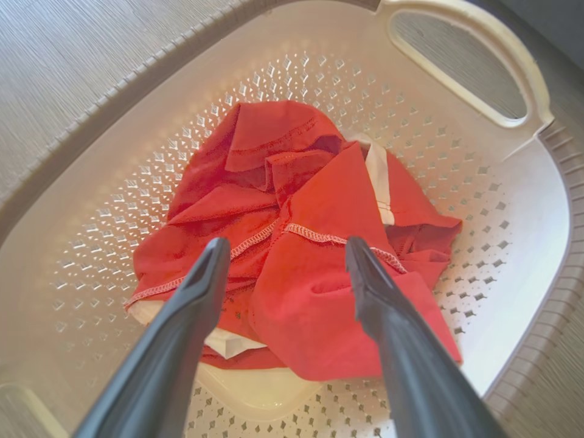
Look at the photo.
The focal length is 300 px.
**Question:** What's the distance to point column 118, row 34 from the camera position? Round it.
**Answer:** 15 in

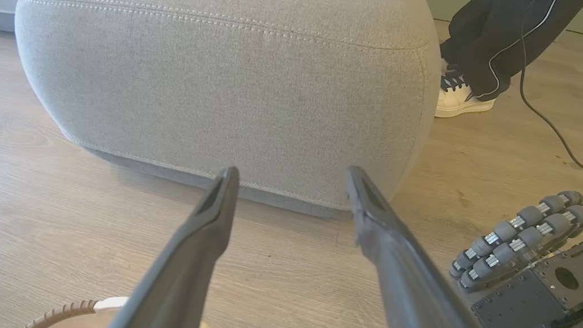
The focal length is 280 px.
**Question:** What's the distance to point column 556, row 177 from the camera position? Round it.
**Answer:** 26 in

